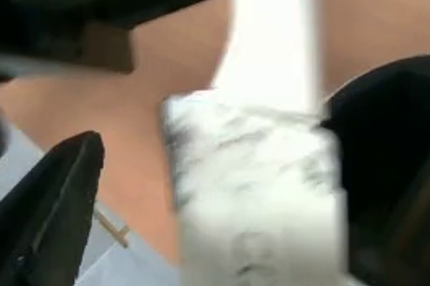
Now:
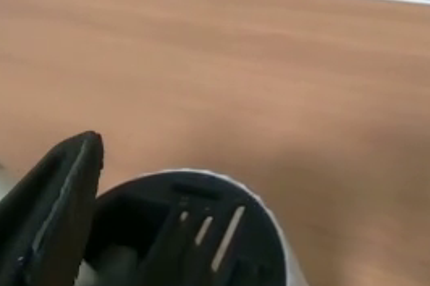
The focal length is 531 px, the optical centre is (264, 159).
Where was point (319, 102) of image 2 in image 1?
out of view
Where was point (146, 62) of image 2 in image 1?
out of view
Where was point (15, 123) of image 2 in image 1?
[199, 14]
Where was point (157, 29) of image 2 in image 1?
out of view
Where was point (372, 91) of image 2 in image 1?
out of view
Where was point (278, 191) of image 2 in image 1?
out of view
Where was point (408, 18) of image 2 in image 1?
out of view
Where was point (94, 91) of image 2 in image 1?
out of view
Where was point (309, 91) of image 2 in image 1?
out of view
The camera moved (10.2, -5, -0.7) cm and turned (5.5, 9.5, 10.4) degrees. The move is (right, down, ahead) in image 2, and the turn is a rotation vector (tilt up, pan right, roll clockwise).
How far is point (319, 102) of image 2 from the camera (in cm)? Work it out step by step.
Same point in image 1: out of view, so can't triangulate
Depth by eye ≈ 59.9 cm
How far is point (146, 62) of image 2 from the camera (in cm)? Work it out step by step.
Same point in image 1: out of view, so can't triangulate
Depth by eye ≈ 72.6 cm
